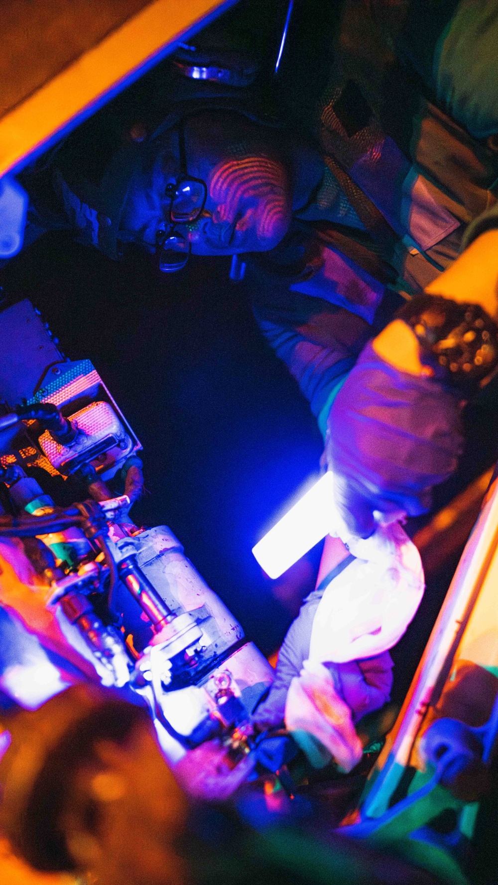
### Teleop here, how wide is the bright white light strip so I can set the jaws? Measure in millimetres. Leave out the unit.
40

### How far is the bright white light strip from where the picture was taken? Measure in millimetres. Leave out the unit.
463

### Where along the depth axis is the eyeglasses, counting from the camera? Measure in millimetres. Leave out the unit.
435

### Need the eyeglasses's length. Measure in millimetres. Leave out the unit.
126

